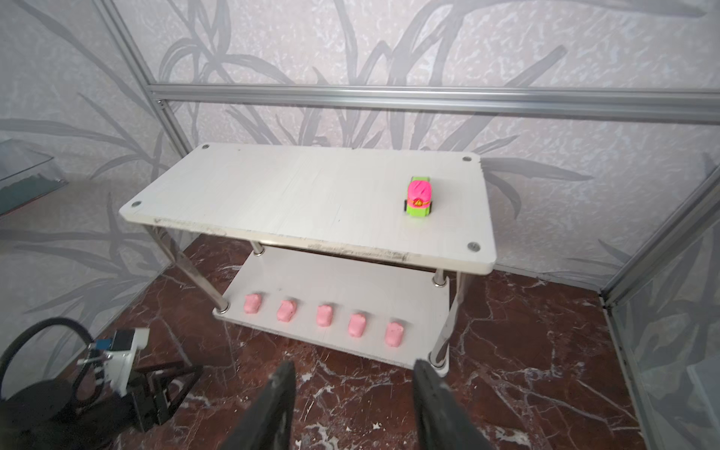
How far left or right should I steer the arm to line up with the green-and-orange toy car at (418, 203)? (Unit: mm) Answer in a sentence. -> Compared with the fingertips, the green-and-orange toy car at (418, 203) sits off to the side by 78 mm to the right.
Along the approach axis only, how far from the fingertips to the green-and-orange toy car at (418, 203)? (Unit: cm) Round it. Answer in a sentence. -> In the gripper's forward direction, the gap from the tips to the green-and-orange toy car at (418, 203) measures 20 cm.
